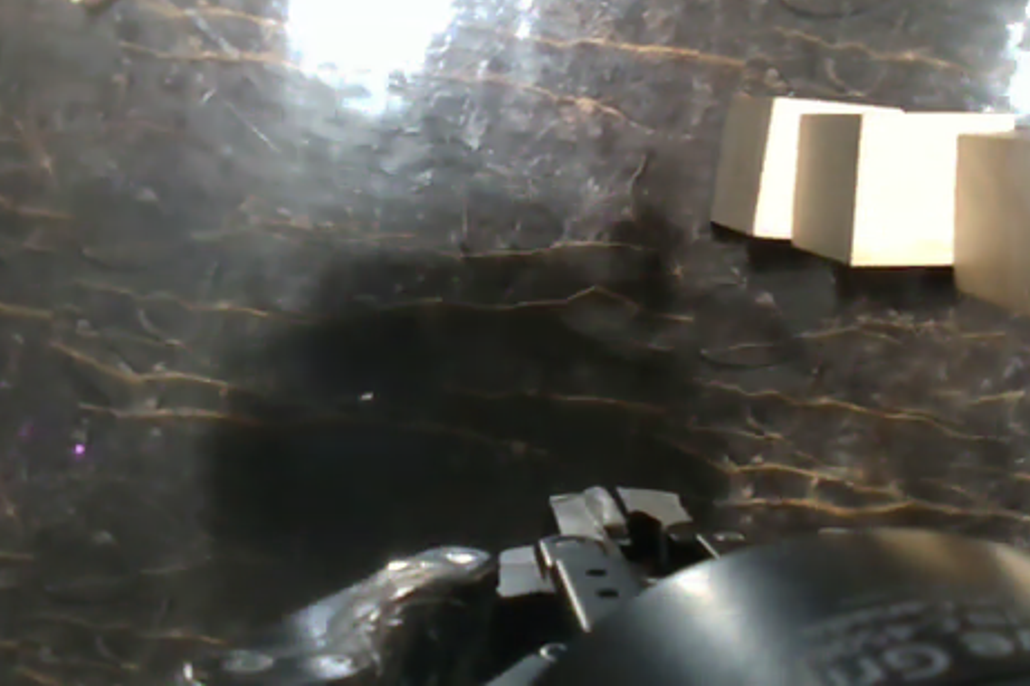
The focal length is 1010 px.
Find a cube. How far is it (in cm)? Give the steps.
Position in the image: (874, 206)
Opposite edges: (900, 263), (904, 114)
Span in pixels = sqrt((904 - 900)^2 + (263 - 114)^2) = 149 px
Physical span ≈ 4.7 cm
Depth = focal length * physical span / span in pixels = 1010 * 4.7 / 149 = 31.9 cm
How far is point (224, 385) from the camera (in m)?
0.420
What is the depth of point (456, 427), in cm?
43.0
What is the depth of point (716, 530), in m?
0.446
